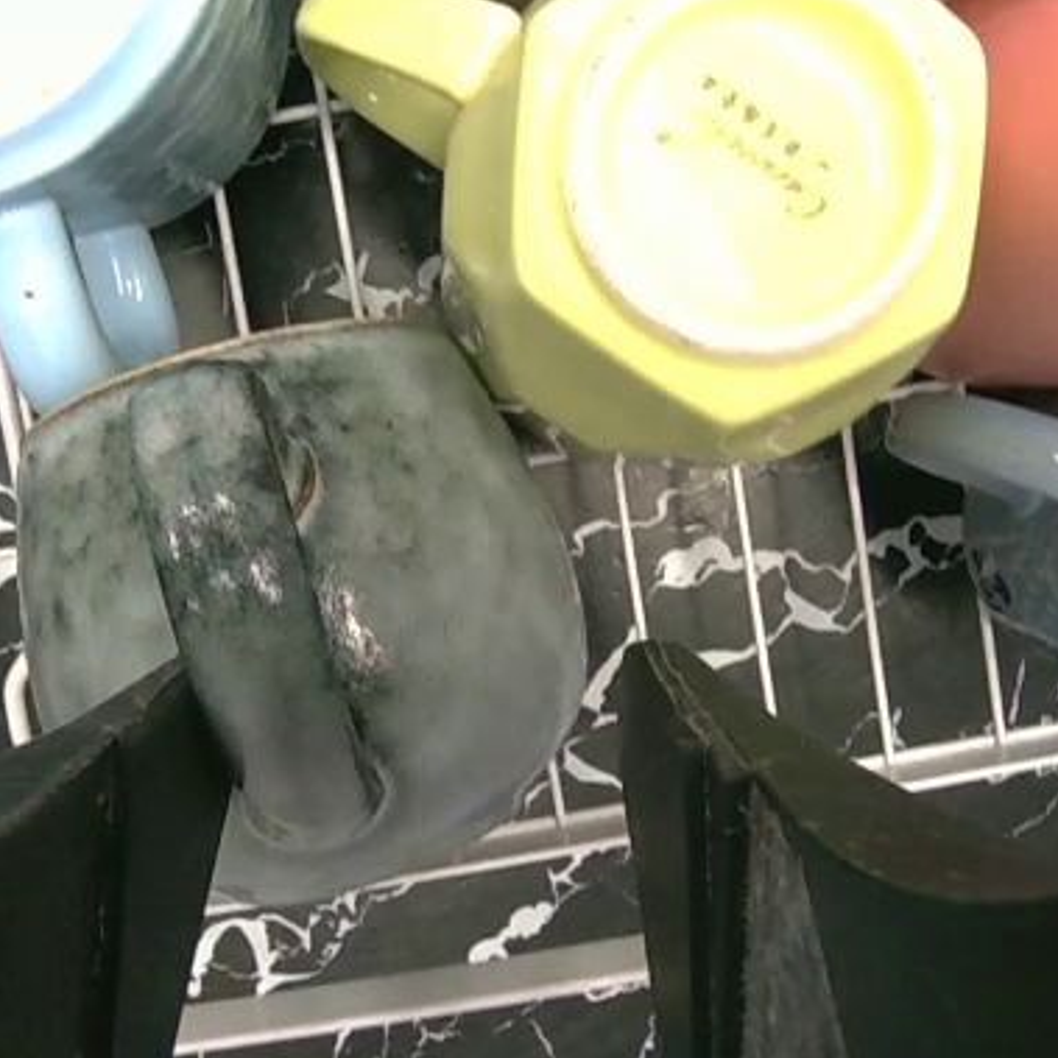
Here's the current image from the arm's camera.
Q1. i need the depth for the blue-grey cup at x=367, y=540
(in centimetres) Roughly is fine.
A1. around 15 cm

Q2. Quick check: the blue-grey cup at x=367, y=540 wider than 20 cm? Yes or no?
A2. no

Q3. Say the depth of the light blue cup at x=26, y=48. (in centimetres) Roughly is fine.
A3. around 15 cm

